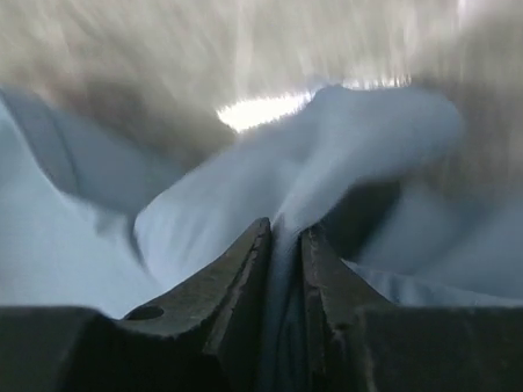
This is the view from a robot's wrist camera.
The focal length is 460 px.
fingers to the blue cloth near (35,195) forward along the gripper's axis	13.5 cm
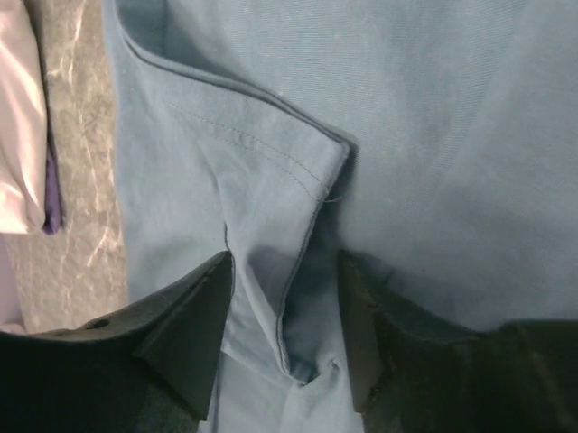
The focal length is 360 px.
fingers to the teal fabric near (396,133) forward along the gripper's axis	2.1 cm
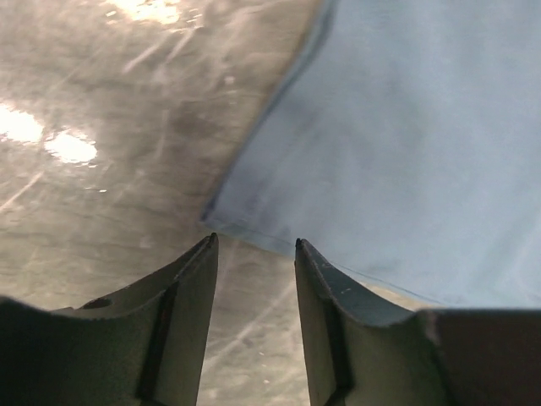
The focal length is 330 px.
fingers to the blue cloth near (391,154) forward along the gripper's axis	5.2 cm
